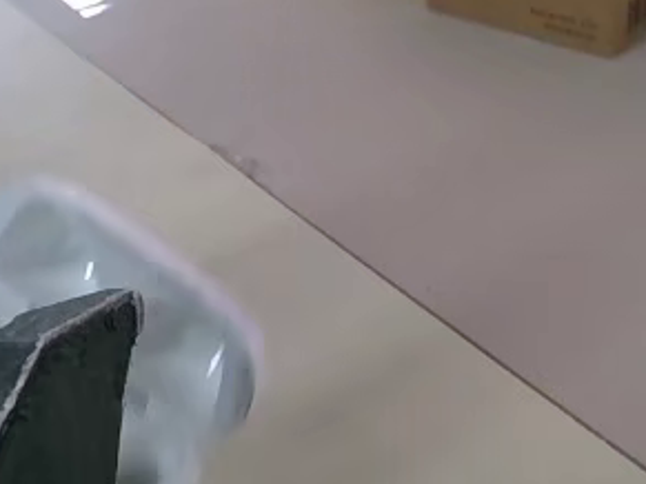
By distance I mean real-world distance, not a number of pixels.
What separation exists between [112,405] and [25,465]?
22 millimetres

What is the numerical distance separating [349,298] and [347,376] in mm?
39

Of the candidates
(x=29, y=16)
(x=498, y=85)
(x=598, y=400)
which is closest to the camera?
(x=598, y=400)

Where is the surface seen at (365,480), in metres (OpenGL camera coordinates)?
(0.014, -0.075, -0.274)

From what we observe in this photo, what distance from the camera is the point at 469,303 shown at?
32.2 centimetres

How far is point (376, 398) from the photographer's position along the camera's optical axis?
0.30m

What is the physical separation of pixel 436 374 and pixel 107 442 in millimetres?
222

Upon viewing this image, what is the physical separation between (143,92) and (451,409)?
0.29 metres

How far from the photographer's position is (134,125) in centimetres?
46.7

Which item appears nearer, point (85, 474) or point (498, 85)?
point (85, 474)

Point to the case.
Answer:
(187, 347)

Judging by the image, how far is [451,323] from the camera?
0.32 m

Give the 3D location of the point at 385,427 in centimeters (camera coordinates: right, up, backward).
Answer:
(2.2, -6.1, -28.8)

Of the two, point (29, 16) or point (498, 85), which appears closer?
point (498, 85)

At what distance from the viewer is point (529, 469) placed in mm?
265

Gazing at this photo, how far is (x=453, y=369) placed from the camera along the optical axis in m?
0.30

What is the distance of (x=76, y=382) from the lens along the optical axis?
8.2 cm

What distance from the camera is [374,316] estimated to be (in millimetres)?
328
